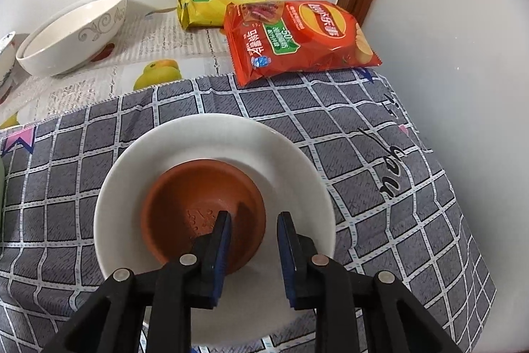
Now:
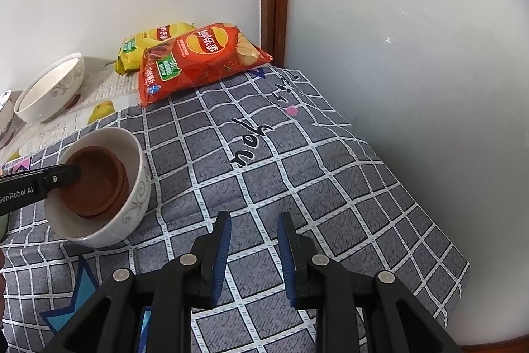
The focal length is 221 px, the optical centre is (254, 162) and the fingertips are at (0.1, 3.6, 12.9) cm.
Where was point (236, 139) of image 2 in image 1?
[379, 161]
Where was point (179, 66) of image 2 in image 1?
[296, 40]
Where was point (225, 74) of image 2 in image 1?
[339, 66]
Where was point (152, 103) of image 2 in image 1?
[254, 80]
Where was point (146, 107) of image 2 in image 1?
[242, 83]
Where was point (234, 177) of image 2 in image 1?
[385, 210]
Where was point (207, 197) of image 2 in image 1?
[361, 235]
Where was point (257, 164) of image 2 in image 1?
[402, 196]
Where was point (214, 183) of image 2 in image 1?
[369, 217]
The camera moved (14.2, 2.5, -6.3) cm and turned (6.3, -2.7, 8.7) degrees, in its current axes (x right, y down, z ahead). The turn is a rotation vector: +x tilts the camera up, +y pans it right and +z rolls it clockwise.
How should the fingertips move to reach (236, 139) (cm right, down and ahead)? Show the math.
In image 1: (379, 161)
Lens distortion: too large to triangulate
Depth by eye ~ 23.7 cm
Right of the camera = (x - centre x) * depth / focal length = (236 - 254) * 23.7 / 221 = -1.9 cm
Down from the camera = (y - centre y) * depth / focal length = (139 - 162) * 23.7 / 221 = -2.5 cm
From the fingertips = (right, down, depth) - fingertips = (-1.9, -2.5, 23.7) - (0.1, 3.6, 12.9) = (-2.0, -6.1, 10.8) cm
Between the fingers? no
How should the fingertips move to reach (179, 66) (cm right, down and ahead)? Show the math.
In image 1: (296, 40)
Lens distortion: too large to triangulate
Depth by eye ~ 27.8 cm
Right of the camera ~ -10.5 cm
Down from the camera ~ -13.5 cm
From the fingertips = (right, down, depth) - fingertips = (-10.5, -13.5, 27.8) - (0.1, 3.6, 12.9) = (-10.6, -17.1, 14.9) cm
Between the fingers? no
